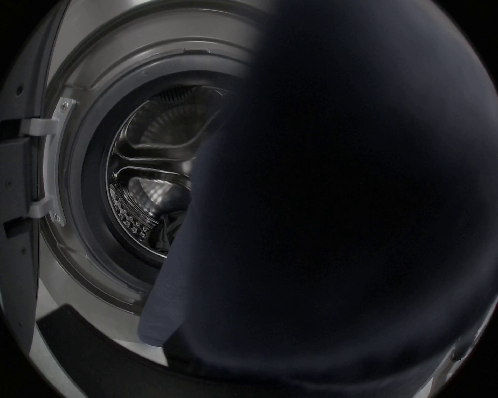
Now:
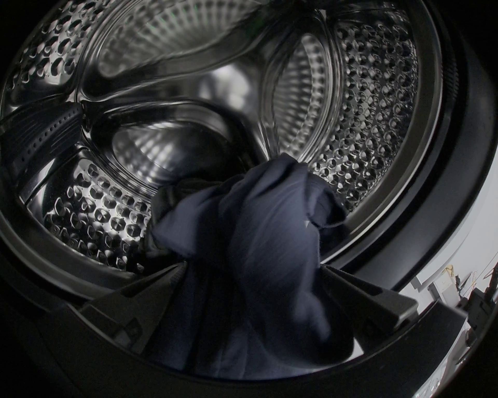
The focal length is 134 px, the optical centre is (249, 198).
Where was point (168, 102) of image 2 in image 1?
[164, 171]
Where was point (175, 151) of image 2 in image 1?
[166, 196]
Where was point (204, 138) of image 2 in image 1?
[182, 191]
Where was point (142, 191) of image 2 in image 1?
[142, 216]
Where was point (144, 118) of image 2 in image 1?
[152, 176]
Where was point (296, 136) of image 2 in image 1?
hidden
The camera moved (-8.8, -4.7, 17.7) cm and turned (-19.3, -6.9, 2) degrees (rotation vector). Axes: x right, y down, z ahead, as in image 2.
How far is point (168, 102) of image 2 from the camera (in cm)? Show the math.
Match in image 1: (164, 171)
Lens distortion: too large to triangulate
Depth by eye ~ 14.7 cm
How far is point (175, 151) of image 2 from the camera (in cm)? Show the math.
Match in image 1: (166, 196)
Lens distortion: too large to triangulate
Depth by eye ~ 21.0 cm
